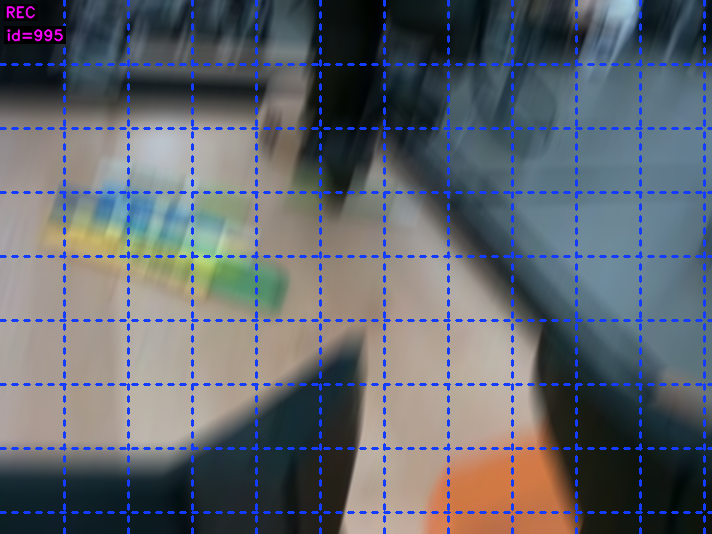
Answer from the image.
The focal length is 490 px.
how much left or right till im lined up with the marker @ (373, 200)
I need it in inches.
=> 1.4 left
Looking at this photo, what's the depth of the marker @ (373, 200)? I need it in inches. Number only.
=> 19.4
